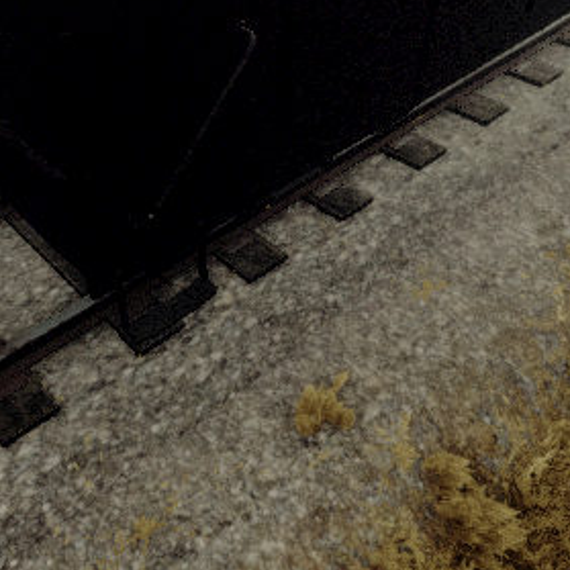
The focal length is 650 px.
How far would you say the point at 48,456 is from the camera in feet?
12.8

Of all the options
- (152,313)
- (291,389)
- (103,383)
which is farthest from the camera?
(291,389)

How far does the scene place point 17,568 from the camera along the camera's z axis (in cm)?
359

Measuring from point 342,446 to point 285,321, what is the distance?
964mm

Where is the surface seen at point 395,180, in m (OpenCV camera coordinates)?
(0.91, -0.94, 5.96)

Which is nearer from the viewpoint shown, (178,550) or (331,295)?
(178,550)

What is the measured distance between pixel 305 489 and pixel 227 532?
532mm

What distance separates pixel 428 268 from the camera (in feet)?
17.8

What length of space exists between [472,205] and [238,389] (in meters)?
2.78

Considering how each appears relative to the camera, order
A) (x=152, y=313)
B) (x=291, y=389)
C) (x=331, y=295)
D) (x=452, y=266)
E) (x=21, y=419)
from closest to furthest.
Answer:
(x=152, y=313) < (x=21, y=419) < (x=291, y=389) < (x=331, y=295) < (x=452, y=266)

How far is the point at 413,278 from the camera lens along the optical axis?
535cm

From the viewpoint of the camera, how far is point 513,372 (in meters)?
4.98

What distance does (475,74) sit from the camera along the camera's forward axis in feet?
22.6

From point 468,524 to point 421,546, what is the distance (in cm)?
31

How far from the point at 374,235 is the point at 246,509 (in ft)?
8.10

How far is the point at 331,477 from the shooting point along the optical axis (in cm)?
419

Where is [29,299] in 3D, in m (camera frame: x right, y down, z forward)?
(-1.94, 0.11, 4.71)

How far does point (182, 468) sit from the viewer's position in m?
4.09

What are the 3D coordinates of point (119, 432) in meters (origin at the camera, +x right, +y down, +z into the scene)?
(-1.06, 0.91, 4.10)

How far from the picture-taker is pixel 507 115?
678cm

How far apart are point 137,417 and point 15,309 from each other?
4.32 feet

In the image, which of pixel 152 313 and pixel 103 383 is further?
pixel 103 383
